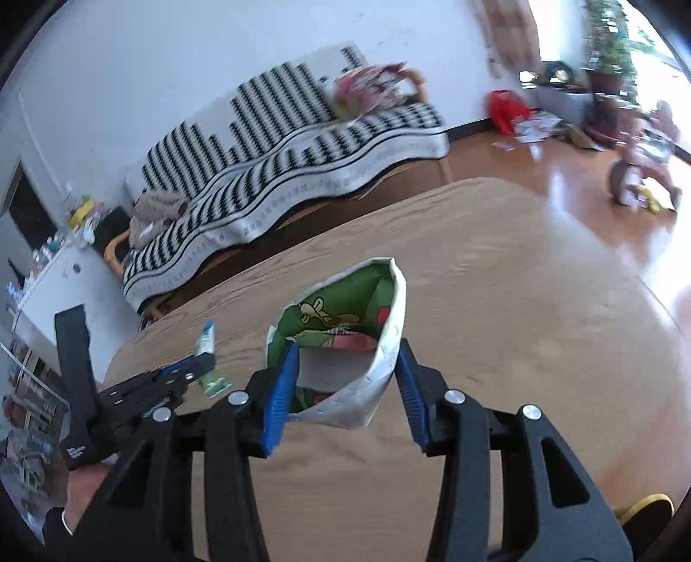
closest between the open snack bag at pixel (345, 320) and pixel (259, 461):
the open snack bag at pixel (345, 320)
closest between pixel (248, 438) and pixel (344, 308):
pixel (248, 438)
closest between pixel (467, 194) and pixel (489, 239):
pixel (489, 239)
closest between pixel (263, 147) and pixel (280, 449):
pixel (280, 449)
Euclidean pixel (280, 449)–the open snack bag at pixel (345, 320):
0.214 meters
